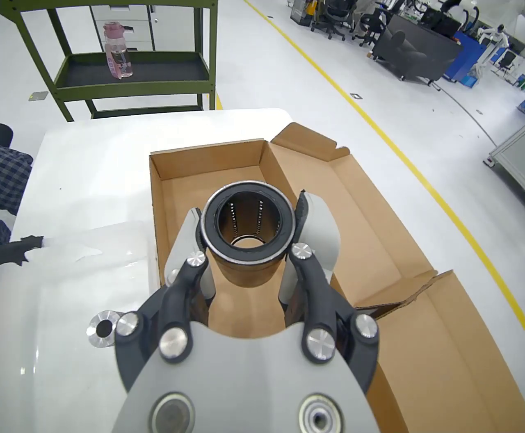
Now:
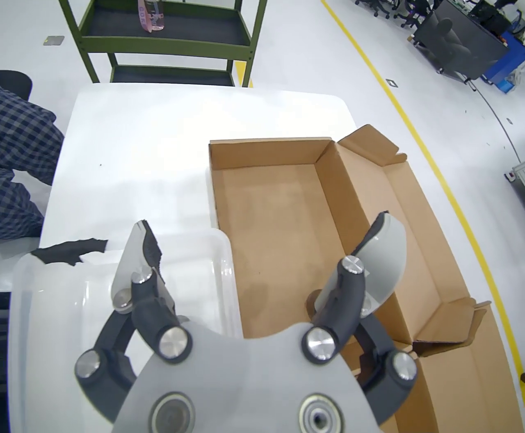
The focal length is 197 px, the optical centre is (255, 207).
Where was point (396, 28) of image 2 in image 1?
[355, 47]
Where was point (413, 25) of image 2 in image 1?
[371, 43]
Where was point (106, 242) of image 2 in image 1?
[42, 237]
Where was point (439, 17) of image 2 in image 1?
[392, 30]
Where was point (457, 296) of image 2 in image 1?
[419, 271]
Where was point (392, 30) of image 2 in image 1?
[352, 50]
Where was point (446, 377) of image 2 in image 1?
[405, 350]
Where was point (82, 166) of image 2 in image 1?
[45, 192]
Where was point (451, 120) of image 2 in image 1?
[419, 120]
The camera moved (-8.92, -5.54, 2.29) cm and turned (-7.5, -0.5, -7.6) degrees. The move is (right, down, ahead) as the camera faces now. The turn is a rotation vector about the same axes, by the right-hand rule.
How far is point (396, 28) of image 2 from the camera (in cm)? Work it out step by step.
In image 1: (355, 47)
Lens distortion: too large to triangulate
Depth by eye ~ 250.2 cm
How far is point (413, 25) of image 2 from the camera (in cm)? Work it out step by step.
In image 1: (371, 43)
Lens distortion: too large to triangulate
Depth by eye ~ 270.3 cm
